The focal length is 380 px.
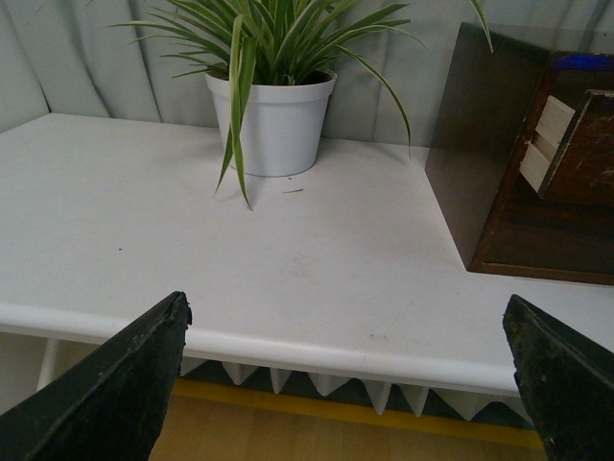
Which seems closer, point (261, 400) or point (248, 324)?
point (248, 324)

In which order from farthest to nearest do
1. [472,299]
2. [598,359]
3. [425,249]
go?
[425,249], [472,299], [598,359]

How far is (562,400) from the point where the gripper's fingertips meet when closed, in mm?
51

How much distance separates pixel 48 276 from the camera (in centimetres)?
35.7

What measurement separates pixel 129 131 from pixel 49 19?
0.681 ft

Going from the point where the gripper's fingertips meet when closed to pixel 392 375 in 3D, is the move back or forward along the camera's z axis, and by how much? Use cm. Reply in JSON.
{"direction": "forward", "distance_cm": 19.6}

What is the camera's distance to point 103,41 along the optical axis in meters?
0.638

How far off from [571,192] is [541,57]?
0.374 ft

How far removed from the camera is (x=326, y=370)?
0.305 m

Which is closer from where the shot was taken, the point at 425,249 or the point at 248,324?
the point at 248,324

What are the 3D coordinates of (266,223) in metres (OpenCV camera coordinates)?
(-0.047, -0.015, 0.449)

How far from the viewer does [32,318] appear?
0.318 m

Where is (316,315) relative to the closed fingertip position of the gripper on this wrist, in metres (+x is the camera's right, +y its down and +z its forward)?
(-0.001, 0.047, 0.228)

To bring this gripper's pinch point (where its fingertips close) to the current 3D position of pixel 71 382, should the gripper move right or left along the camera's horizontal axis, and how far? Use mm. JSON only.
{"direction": "left", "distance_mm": 50}

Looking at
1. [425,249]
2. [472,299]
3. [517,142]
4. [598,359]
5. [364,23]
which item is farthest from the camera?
[364,23]

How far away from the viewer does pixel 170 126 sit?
71.9cm

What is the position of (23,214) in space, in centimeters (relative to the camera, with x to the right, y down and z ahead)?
(-33.1, -2.5, 44.4)

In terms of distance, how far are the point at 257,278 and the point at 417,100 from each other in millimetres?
415

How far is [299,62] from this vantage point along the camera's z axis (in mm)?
501

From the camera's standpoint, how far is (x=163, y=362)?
0.086m

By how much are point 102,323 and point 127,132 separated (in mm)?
476

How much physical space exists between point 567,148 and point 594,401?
11.45 inches

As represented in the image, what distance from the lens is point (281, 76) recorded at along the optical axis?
50.1cm

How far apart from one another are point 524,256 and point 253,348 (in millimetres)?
277

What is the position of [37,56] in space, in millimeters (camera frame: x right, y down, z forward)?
(-475, -317, 670)

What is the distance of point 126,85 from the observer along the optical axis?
0.684 metres

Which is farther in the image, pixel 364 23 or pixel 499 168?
pixel 364 23
